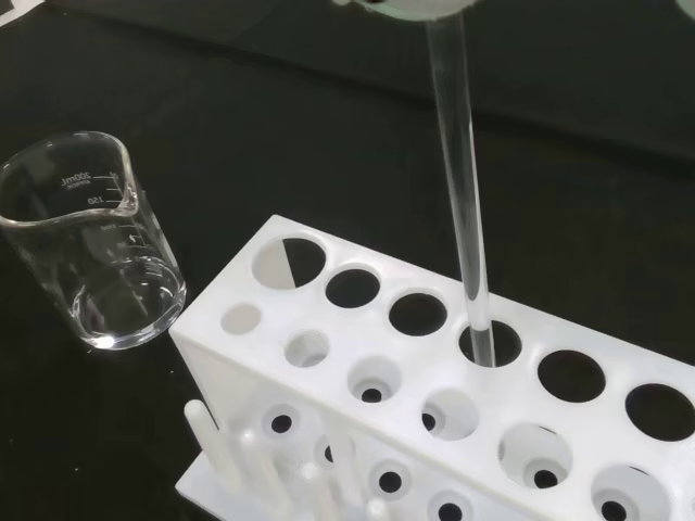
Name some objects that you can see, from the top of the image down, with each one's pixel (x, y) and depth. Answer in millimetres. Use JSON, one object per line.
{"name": "clear glass beaker", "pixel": [74, 208], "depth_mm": 366}
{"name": "white test tube rack", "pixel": [336, 382], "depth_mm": 233}

